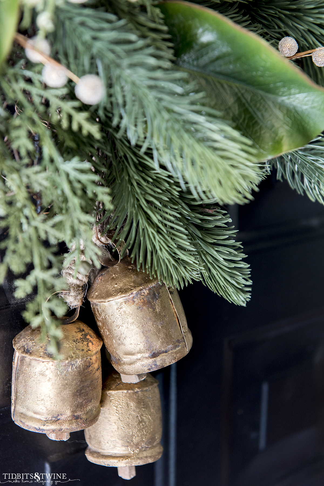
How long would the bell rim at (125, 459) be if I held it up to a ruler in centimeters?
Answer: 7.9
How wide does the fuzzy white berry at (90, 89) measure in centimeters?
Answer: 1.8
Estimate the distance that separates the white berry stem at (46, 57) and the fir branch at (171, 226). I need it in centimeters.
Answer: 17.5
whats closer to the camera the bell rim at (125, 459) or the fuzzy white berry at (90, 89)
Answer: fuzzy white berry
